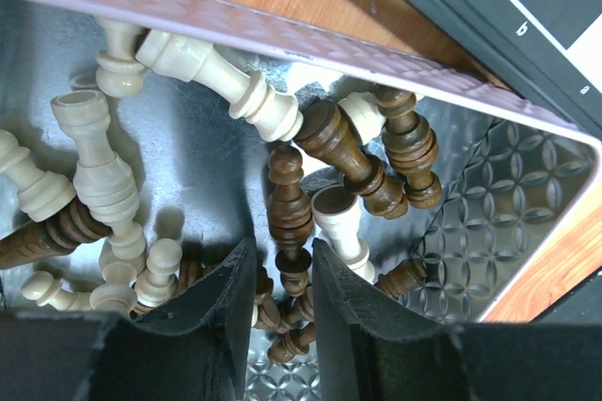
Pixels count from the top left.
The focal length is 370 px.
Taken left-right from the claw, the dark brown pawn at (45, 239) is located 7.6 cm to the left.
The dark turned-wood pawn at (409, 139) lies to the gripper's right.
